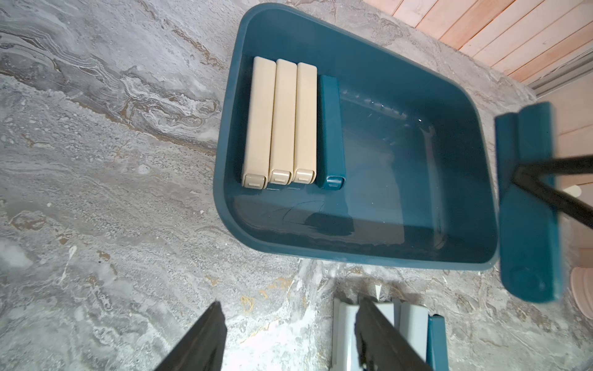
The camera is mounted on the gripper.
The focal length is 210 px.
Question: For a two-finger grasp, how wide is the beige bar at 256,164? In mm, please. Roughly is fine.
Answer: It's about 26 mm across.

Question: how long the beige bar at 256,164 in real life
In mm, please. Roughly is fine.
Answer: It's 141 mm long.

